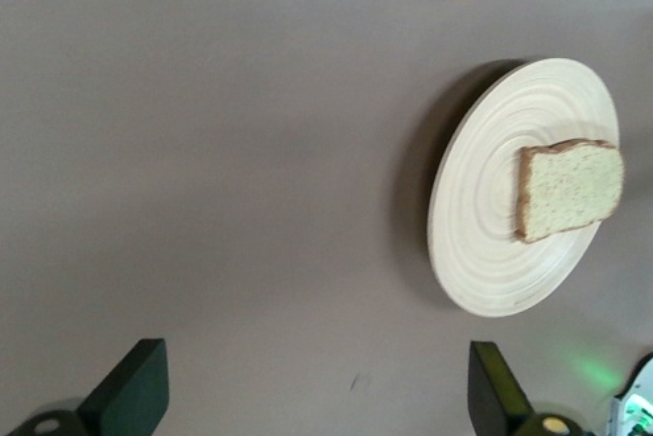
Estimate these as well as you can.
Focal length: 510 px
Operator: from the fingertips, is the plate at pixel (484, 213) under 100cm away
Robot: Yes.
